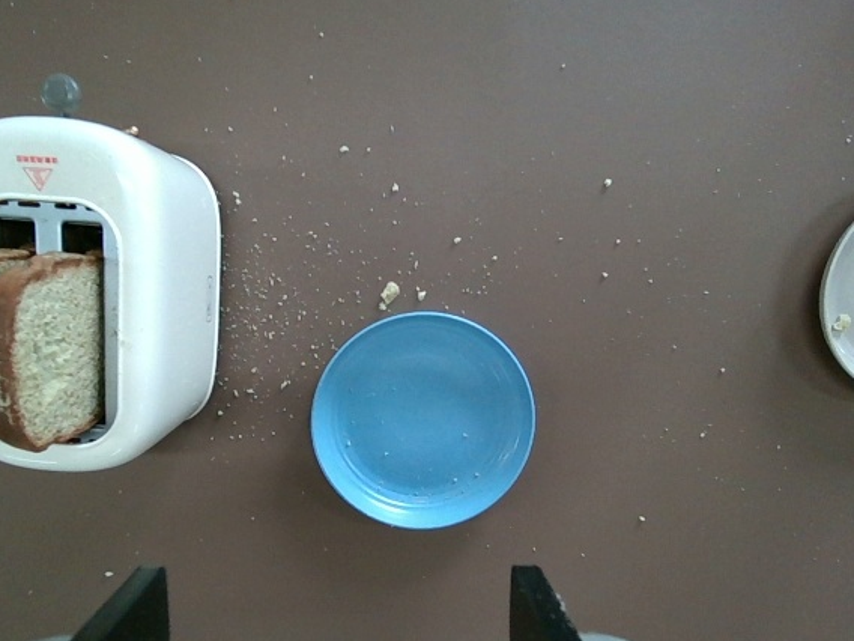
Prompt: Destination is the bread slice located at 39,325. Moving the blue plate located at 424,416 there: closer to the camera or farther from the camera?
(A) farther
(B) closer
Response: B

Prompt: If the robot picked up the blue plate located at 424,416 and carried it to the white toaster, would that object end up farther from the camera or closer to it than where it started?
(A) closer
(B) farther
Response: A

Prompt: Horizontal direction for moving the bread slice to the blue plate located at 424,416? (left/right)
(A) right
(B) left
Response: A

Prompt: In the camera image, which side of the white toaster is the hand on: right or left?
(A) left
(B) right
Response: B

Prompt: As seen in the frame, should the bread slice be carried up or down to reach the white toaster?
(A) up
(B) down
Response: A

Prompt: In screen terms, is the white toaster up or down from the blue plate located at 424,416?
(A) down
(B) up
Response: B

